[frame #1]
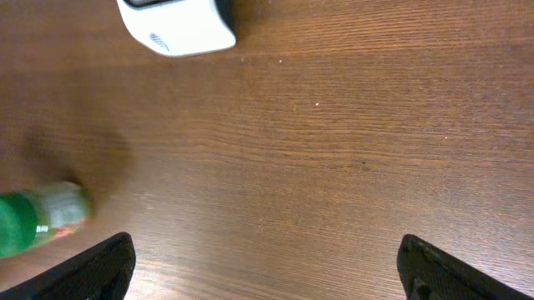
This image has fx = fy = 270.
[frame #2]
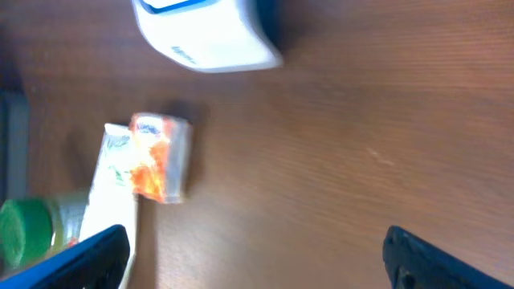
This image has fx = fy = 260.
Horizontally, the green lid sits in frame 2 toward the left.
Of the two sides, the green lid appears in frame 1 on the left.
